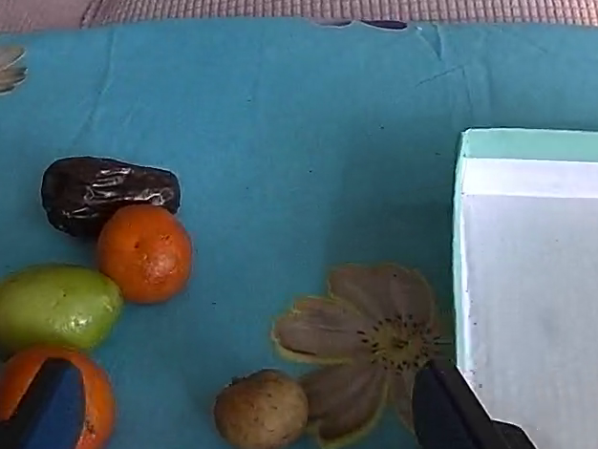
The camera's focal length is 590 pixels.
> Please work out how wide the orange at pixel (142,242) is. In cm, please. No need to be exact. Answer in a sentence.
It's about 3 cm across.
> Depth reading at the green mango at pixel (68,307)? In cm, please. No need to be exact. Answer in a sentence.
The camera is 19 cm from the green mango at pixel (68,307).
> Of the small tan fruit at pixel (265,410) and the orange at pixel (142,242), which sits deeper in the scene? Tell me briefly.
The orange, by depth.
